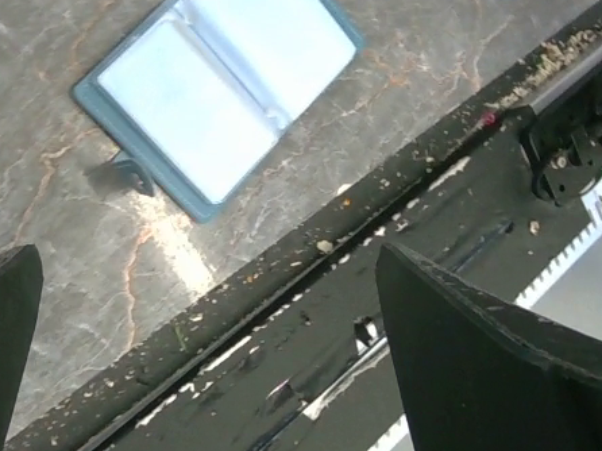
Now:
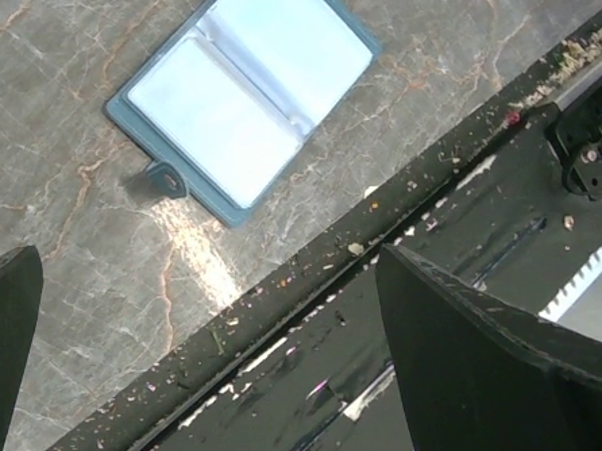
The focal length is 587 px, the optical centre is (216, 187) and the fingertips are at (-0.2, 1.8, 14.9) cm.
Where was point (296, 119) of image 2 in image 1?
[273, 112]
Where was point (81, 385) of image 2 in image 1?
[36, 383]
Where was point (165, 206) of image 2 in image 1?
[132, 198]
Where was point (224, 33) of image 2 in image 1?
[203, 16]
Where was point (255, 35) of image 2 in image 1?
[236, 21]
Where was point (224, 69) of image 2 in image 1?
[202, 56]
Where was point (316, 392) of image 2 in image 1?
[277, 391]
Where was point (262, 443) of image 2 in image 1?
[220, 442]
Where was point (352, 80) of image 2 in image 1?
[334, 74]
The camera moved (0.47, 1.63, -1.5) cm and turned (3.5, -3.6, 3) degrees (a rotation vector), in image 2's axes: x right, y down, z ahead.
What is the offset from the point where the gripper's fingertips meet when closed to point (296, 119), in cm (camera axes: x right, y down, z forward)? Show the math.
Match in image 1: (273, 112)
Lens distortion: small
With the camera's turn undone = (273, 112) rotated by (-3.5, 3.6, -3) degrees = (307, 144)
Shift in y = 144 - 119 = 25 px
Pixels from centre = 144 - 187 = -43 px
Depth = (focal length · move down - pixels from centre · move ahead) / shift = (587 · 1.63 - (-43) · (-1.5)) / 25 = (956.81 - 64.5) / 25 = 892.31 / 25 = 35.7 cm
Right of the camera = (x - centre x) · depth / focal length = (296 - 216) · 35.7 / 587 = 4.9 cm
Down from the camera = (y - centre y) · depth / focal length = (119 - 187) · 35.7 / 587 = -4.1 cm
Offset = (right, down, depth) - fingertips = (4.9, -4.1, 35.7) - (-0.2, 1.8, 14.9) = (5.1, -5.9, 20.8) cm
Between the fingers? no
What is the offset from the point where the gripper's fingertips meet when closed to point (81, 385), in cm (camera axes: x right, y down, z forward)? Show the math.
Match in image 1: (36, 383)
Lens distortion: small
With the camera's turn undone = (36, 383) rotated by (-3.5, 3.6, -3) degrees = (83, 428)
Shift in y = 428 - 385 = 43 px
Pixels from centre = 428 - 187 = 241 px
Depth = (focal length · move down - pixels from centre · move ahead) / shift = (587 · 1.63 - 241 · (-1.5)) / 43 = (956.81 - (-361.5)) / 43 = 1318.31 / 43 = 30.7 cm
Right of the camera = (x - centre x) · depth / focal length = (81 - 216) · 30.7 / 587 = -7.1 cm
Down from the camera = (y - centre y) · depth / focal length = (385 - 187) · 30.7 / 587 = 10.4 cm
Offset = (right, down, depth) - fingertips = (-7.1, 10.4, 30.7) - (-0.2, 1.8, 14.9) = (-6.9, 8.6, 15.8) cm
Between the fingers? no
